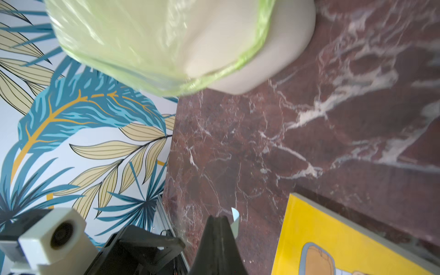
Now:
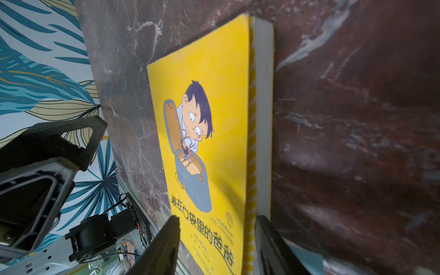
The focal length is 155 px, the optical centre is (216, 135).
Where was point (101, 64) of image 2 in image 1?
[197, 118]
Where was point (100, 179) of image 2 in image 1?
[144, 199]
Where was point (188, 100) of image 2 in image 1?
out of view
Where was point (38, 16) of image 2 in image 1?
hidden
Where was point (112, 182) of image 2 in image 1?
[151, 205]
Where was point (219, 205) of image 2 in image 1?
out of view
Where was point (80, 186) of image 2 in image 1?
[125, 201]
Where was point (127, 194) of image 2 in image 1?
[168, 231]
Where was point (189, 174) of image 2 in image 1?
out of view
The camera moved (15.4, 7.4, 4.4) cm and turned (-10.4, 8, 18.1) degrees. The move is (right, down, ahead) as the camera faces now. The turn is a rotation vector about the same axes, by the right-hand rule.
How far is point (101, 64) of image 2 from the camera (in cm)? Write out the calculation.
Same point in image 1: (197, 118)
Lens distortion: small, but non-square pixels can throw off triangulation
Depth by eye ≈ 40.9 cm
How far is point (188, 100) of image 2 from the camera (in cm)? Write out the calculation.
Same point in image 1: out of view, so can't triangulate
Depth by eye ≈ 11.9 cm
